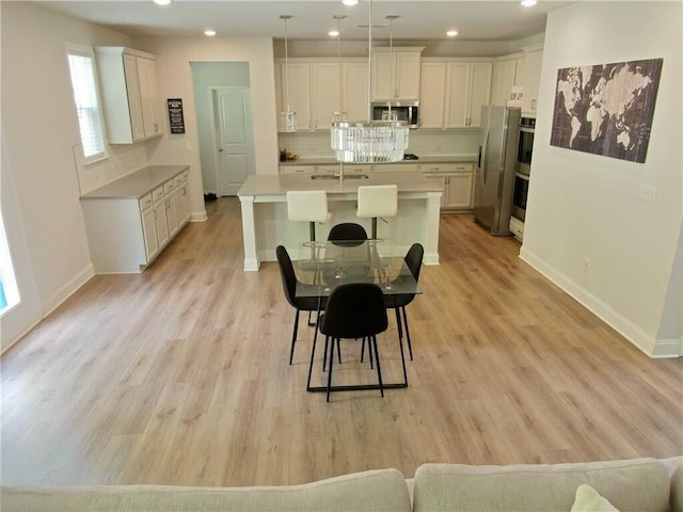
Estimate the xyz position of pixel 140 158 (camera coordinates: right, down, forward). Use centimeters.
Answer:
(-288, -140, 665)

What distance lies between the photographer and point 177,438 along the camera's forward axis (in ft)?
8.65

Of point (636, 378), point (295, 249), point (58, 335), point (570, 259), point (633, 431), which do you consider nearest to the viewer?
point (633, 431)

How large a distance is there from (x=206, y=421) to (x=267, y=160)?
4965 mm

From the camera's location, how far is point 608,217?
3.94 meters

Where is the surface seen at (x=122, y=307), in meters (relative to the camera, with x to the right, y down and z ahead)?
(-2.04, 0.48, 4.32)

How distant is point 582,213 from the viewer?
171 inches

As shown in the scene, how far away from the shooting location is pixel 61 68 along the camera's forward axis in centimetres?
464

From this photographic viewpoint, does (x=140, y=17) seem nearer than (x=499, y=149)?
Yes

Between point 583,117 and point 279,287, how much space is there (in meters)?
3.27

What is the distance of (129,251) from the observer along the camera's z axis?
5094mm

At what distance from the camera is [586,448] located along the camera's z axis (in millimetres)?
2541

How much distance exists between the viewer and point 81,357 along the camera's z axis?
11.4ft

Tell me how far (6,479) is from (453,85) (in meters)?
7.12

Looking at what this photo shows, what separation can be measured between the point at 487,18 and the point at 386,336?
3.71m

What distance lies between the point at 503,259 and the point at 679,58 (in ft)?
9.24

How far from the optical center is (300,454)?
2520 mm

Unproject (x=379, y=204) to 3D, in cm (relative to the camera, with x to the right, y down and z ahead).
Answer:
(39, -53, 479)

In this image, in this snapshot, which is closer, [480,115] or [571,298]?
[571,298]

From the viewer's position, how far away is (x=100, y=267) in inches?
202

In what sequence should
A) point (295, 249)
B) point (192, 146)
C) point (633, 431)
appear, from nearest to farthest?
1. point (633, 431)
2. point (295, 249)
3. point (192, 146)

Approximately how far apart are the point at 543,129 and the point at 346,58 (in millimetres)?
3445

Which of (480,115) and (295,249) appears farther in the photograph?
(480,115)
